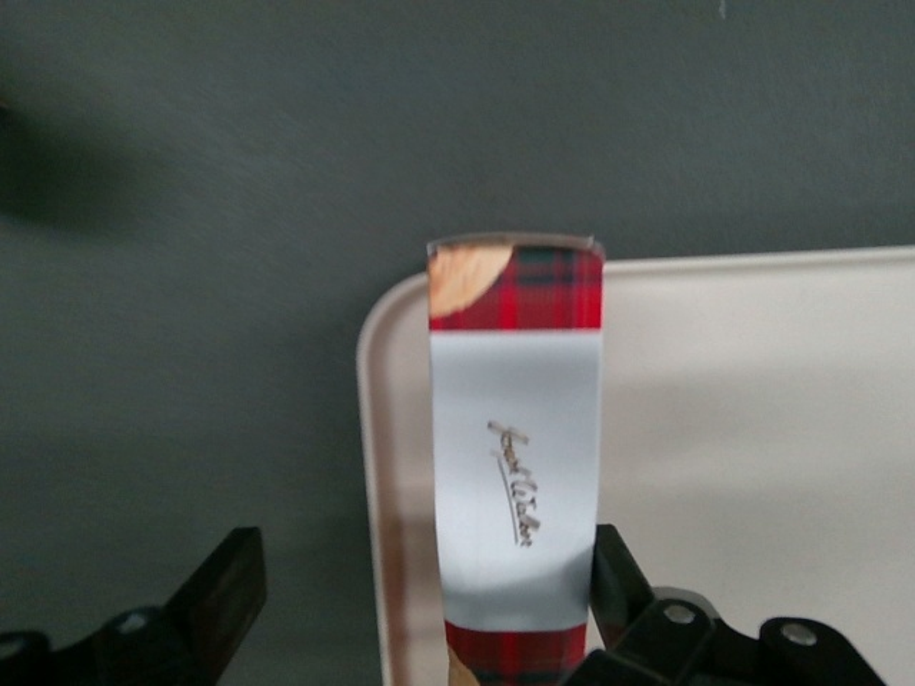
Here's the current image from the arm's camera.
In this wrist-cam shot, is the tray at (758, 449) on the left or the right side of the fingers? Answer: right
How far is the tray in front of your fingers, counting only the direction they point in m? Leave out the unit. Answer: 0.059
